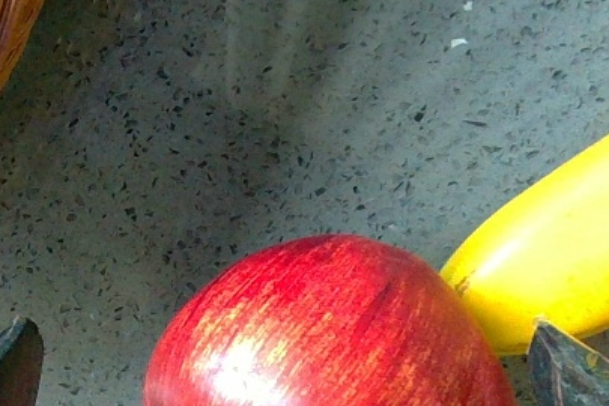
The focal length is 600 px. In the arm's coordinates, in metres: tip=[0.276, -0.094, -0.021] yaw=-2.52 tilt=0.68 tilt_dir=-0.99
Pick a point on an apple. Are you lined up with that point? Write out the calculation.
Apple: at (331, 402)
Going straight down, the gripper lands at: (277, 339)
Offset right in the picture: about 0.008 m
Offset up in the picture: about -0.009 m
Picture right, in the arm's axes = (cos(yaw), sin(yaw)) = (cos(-2.52), sin(-2.52)) = (-0.813, -0.582)
Picture up, in the arm's axes = (-sin(yaw), cos(yaw)) = (0.582, -0.813)
Move = offset right * picture right + offset up * picture up = 0.008 * (-0.813, -0.582) + (-0.009) * (0.582, -0.813) = (-0.012, 0.003) m
Target = tip + move = (0.276, -0.094) + (-0.012, 0.003) = (0.264, -0.091) m
Distance to move = sqrt((-0.012)^2 + 0.003^2) = 0.012 m
Lined up (within 0.02 m)? 0.012 < 0.02, so yes
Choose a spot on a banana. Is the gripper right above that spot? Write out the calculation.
Banana: at (602, 239)
Going straight down, the gripper lands at: (277, 339)
Offset right in the picture: about 0.076 m
Offset up in the picture: about 0.022 m
Picture right, in the arm's axes = (cos(yaw), sin(yaw)) = (cos(-2.52), sin(-2.52)) = (-0.813, -0.582)
Picture up, in the arm's axes = (-sin(yaw), cos(yaw)) = (0.582, -0.813)
Move = offset right * picture right + offset up * picture up = 0.076 * (-0.813, -0.582) + 0.022 * (0.582, -0.813) = (-0.049, -0.062) m
Target = tip + move = (0.276, -0.094) + (-0.049, -0.062) = (0.227, -0.156) m
Distance to move = sqrt((-0.049)^2 + (-0.062)^2) = 0.079 m
Lined up (within 0.02 m)? 0.079 >= 0.02, so no
